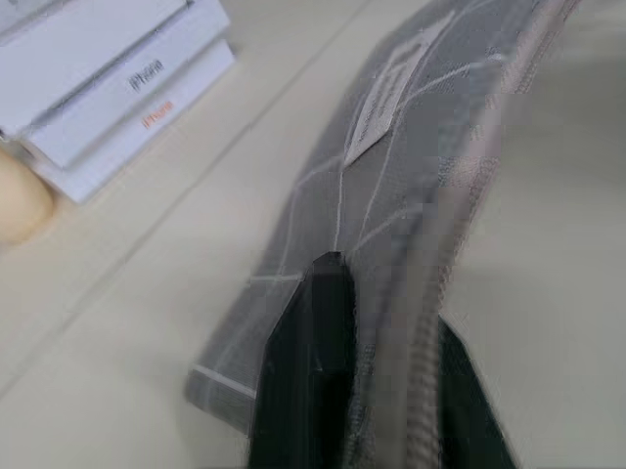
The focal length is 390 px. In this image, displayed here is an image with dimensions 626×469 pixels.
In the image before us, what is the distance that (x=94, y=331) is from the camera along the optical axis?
199 mm

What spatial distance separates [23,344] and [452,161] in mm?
248

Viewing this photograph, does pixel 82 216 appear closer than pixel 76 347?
No

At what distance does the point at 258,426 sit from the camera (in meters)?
0.057

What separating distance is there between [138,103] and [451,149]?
0.287 metres

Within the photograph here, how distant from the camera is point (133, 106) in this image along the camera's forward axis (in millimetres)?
293

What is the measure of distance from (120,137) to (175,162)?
0.179 ft

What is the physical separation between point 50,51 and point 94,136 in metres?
0.058

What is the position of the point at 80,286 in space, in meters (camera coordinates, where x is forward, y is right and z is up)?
(0.229, -0.139, -0.031)

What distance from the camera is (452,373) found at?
6.3 cm

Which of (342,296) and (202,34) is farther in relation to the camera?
(202,34)

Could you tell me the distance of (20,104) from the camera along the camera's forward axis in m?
0.246

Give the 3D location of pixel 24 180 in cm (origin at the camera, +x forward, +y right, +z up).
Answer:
(28.3, -21.3, 4.1)

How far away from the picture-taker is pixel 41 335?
213 mm

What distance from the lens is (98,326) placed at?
20.0 centimetres

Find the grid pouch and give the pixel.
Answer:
[411,186]

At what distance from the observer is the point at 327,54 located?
0.308m

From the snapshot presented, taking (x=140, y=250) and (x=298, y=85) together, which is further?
(x=298, y=85)
